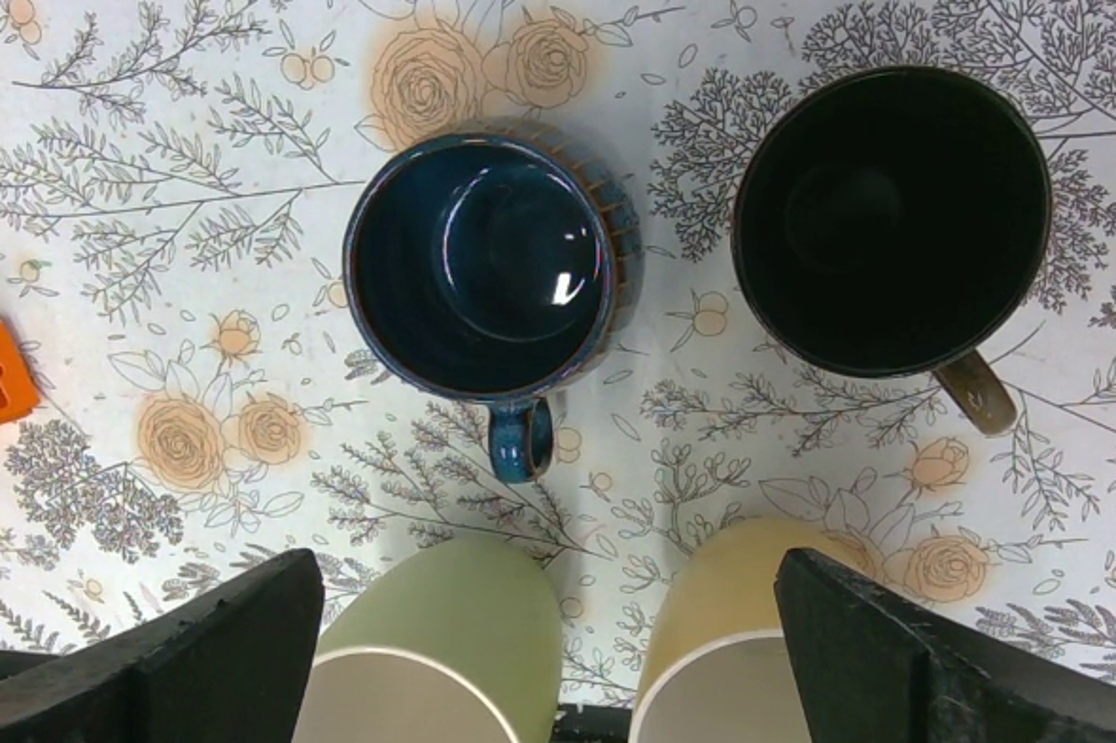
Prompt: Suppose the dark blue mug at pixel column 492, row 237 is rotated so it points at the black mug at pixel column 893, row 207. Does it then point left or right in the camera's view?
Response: right

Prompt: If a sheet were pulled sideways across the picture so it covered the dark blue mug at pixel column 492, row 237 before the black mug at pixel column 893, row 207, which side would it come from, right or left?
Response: left

